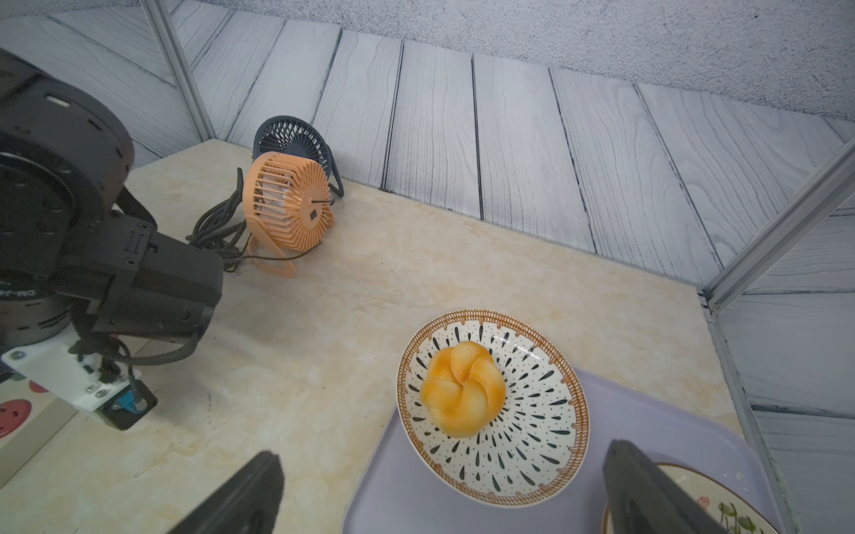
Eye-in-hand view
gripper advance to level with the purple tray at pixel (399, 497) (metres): 0.102
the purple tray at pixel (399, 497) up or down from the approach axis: down
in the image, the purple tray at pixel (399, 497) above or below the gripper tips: below
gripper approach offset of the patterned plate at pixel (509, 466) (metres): 0.123
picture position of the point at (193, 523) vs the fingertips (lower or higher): lower
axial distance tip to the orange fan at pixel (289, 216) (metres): 0.332
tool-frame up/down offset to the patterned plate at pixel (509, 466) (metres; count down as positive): 0.185
